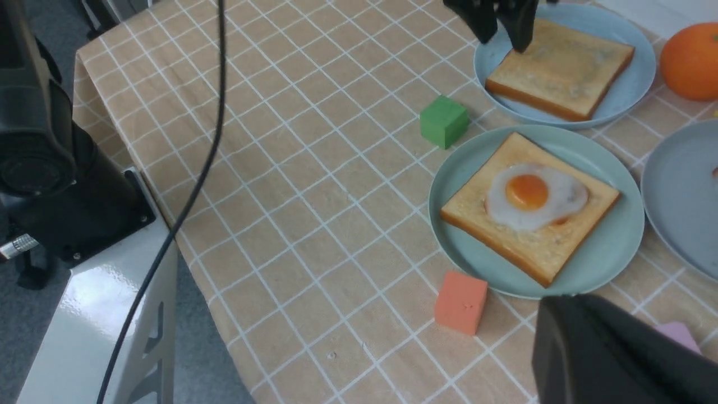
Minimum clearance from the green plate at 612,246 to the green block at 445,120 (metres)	0.018 meters
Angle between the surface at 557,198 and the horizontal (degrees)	3°
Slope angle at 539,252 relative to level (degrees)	4°
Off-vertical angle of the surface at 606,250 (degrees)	71°
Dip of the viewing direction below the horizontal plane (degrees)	54°
